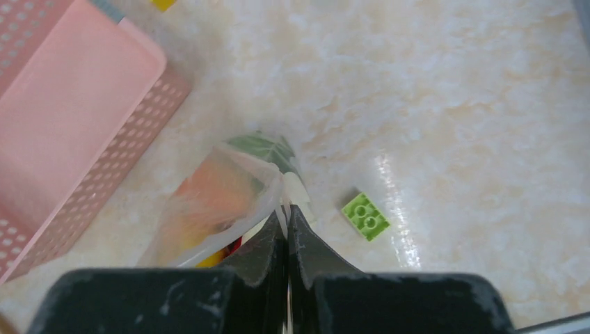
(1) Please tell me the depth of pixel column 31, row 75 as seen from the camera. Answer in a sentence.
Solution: From the lens, pixel column 31, row 75 is about 37.7 cm away.
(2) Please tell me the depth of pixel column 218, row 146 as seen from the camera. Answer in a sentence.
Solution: From the lens, pixel column 218, row 146 is about 35.4 cm away.
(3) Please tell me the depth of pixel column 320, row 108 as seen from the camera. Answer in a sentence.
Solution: From the lens, pixel column 320, row 108 is about 35.3 cm away.
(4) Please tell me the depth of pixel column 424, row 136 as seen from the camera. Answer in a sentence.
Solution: From the lens, pixel column 424, row 136 is about 34.4 cm away.
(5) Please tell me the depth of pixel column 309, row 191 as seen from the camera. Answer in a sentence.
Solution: From the lens, pixel column 309, row 191 is about 35.3 cm away.
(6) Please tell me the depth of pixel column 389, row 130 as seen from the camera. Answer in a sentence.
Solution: From the lens, pixel column 389, row 130 is about 34.7 cm away.
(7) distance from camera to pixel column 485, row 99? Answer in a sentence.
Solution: The depth of pixel column 485, row 99 is 33.9 cm.
